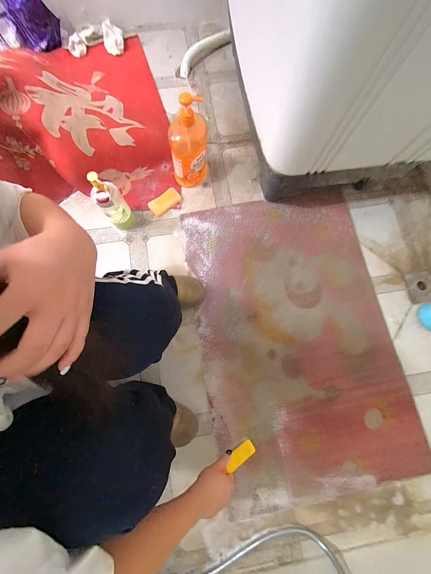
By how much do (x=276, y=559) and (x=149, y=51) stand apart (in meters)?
1.77

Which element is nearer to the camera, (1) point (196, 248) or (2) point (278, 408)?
(2) point (278, 408)

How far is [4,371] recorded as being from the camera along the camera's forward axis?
0.17 meters

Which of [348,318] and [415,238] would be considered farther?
[415,238]

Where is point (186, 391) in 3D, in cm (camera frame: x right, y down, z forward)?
(-8.2, 29.6, 64.2)

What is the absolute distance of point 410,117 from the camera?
1.505 feet

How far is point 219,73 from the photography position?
91.2 cm

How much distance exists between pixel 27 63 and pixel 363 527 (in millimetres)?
1653

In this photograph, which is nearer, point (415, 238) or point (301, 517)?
point (301, 517)

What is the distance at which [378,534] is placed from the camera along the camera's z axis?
1.946ft

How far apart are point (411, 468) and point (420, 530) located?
0.14 metres

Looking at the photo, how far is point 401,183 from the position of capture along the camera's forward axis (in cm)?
78.9

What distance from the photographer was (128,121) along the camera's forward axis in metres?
0.77

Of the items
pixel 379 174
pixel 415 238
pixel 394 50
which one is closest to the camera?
pixel 394 50

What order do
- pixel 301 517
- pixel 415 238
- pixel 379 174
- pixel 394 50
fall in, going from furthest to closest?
pixel 415 238, pixel 379 174, pixel 301 517, pixel 394 50

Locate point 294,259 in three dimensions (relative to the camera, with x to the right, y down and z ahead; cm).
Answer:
(25.8, -9.1, 74.4)

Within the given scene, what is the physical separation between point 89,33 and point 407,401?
5.610ft

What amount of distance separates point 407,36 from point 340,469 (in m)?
0.90

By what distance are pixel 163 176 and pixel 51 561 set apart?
86.9 centimetres

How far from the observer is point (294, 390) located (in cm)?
64.7

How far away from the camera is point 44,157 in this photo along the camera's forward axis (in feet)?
2.35

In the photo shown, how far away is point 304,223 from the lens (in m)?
0.78

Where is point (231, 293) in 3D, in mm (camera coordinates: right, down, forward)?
(51, 22, 709)
